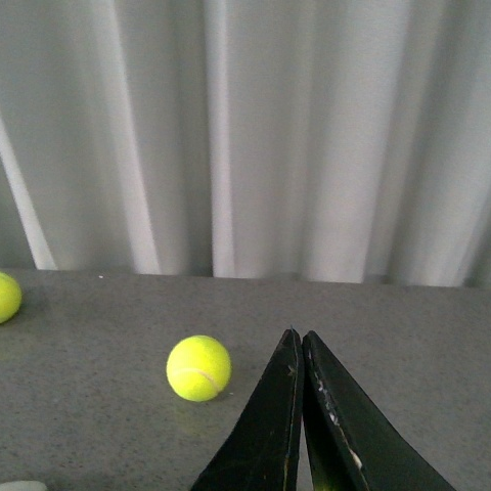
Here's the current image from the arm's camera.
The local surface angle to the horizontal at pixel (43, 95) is 85°.
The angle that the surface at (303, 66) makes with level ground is 85°.
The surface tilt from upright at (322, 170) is 3°.
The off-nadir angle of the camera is 60°.
